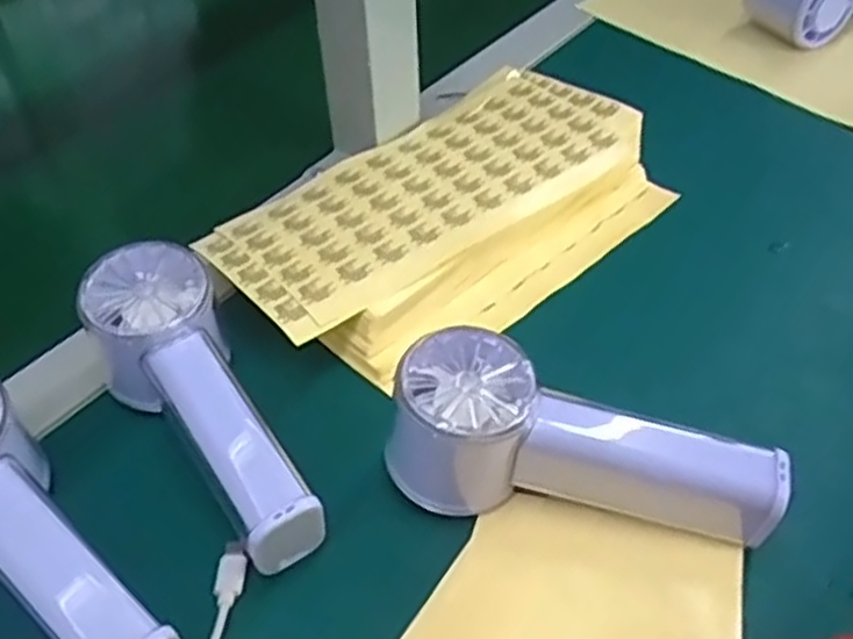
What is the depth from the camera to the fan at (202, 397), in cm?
35.1
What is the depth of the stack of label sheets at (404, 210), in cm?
46.6
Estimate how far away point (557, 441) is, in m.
0.303
